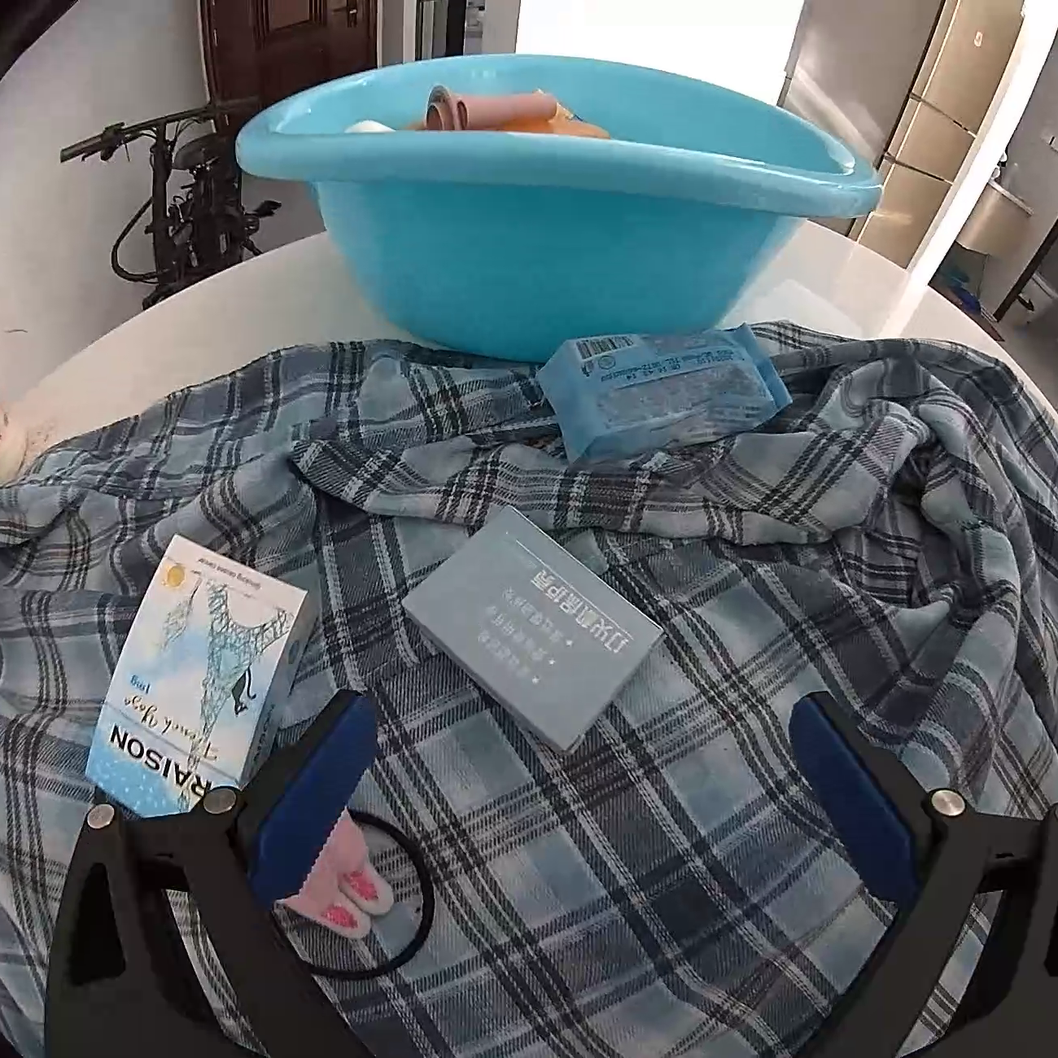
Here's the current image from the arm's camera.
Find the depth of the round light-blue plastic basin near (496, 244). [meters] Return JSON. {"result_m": 0.137}
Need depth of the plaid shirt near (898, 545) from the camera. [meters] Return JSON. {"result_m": 0.191}
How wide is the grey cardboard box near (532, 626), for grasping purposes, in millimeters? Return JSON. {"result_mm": 63}
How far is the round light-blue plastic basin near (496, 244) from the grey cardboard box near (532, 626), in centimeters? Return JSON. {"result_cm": 12.0}
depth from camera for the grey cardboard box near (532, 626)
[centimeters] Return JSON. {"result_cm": 14.1}
